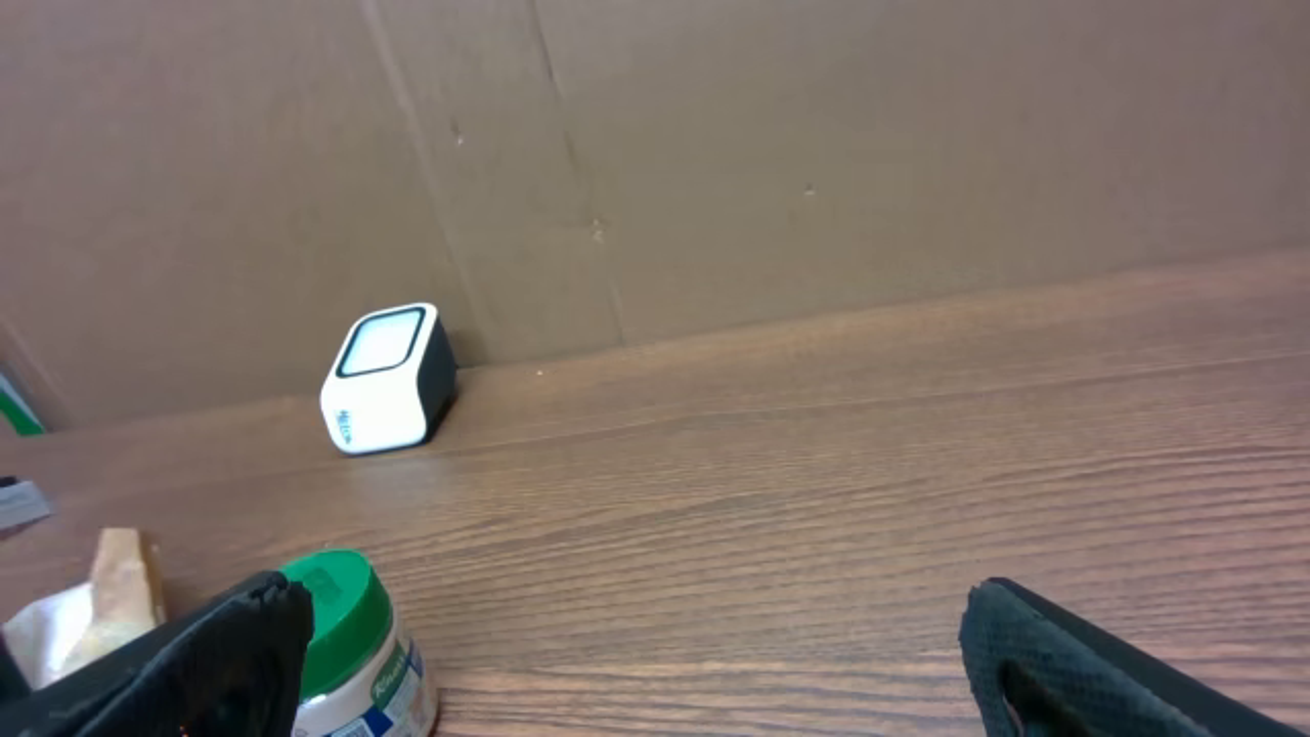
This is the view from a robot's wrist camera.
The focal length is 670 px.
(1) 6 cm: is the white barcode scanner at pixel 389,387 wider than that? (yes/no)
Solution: Yes
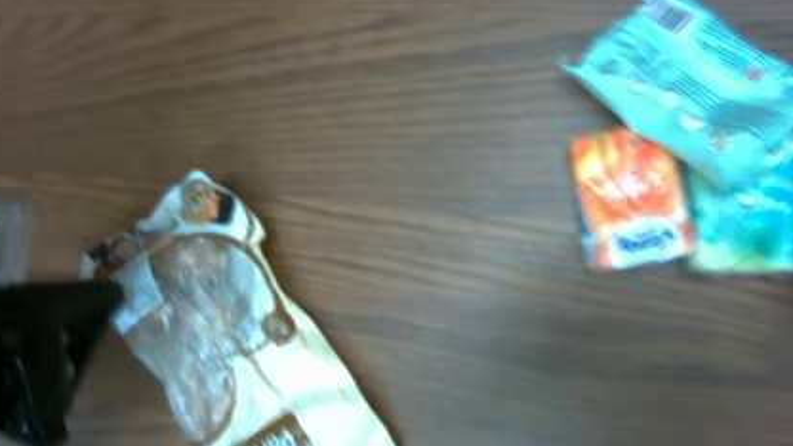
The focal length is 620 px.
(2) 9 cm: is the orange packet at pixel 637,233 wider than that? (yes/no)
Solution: No
